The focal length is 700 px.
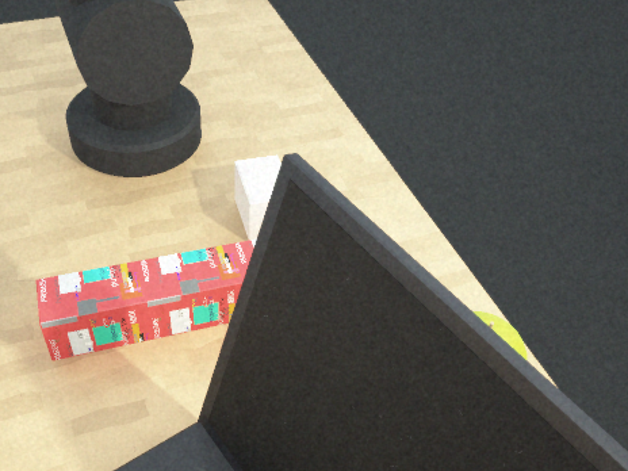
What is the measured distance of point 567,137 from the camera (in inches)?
75.48

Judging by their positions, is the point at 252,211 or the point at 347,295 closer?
the point at 347,295

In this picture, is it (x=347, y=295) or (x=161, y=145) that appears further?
(x=161, y=145)

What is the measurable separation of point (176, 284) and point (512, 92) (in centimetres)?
177.1

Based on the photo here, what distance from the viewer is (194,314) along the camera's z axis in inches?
19.30

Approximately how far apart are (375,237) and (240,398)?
0.153m

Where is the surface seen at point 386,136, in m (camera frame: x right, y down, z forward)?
(0.192, -0.264, 1.862)

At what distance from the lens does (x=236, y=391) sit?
0.401m

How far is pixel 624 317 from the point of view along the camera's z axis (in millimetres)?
1478

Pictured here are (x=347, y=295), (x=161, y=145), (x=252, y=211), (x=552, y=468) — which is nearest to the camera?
(x=552, y=468)

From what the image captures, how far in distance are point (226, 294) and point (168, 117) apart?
0.212 metres

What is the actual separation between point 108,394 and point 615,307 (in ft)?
4.243

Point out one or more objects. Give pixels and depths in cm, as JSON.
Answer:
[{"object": "box", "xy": [141, 299], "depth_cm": 46.6}]

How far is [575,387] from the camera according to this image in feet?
4.407

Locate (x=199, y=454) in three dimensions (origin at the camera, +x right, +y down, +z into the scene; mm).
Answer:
(-70, 134, 424)

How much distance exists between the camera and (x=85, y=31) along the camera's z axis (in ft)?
1.678

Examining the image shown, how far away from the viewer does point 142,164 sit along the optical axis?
0.602 meters

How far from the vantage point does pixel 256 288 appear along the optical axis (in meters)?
0.368
